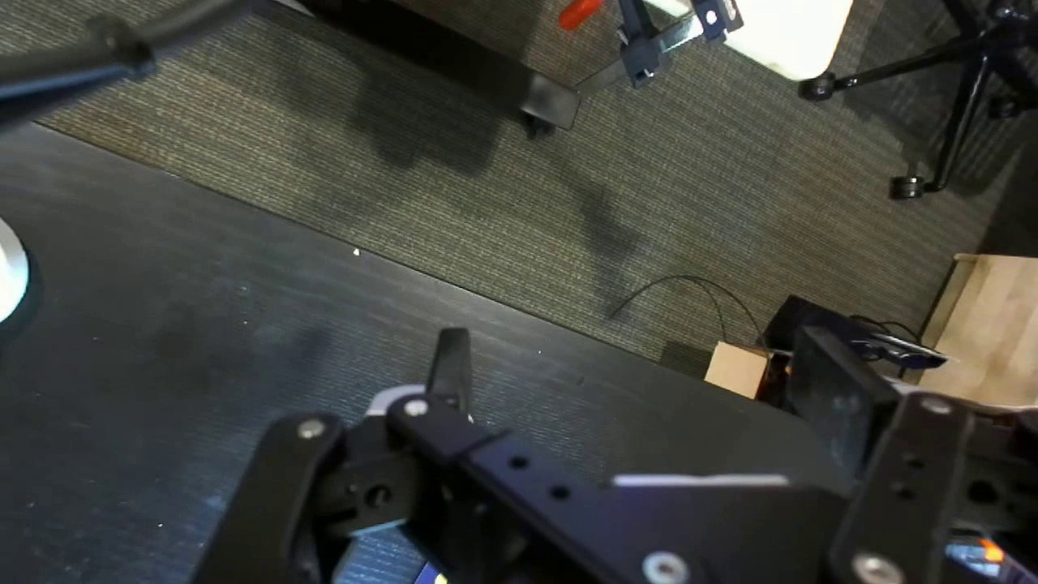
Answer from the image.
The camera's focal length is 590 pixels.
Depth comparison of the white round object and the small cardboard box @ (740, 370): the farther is the small cardboard box.
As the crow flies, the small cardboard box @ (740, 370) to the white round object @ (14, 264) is 115.4 cm.
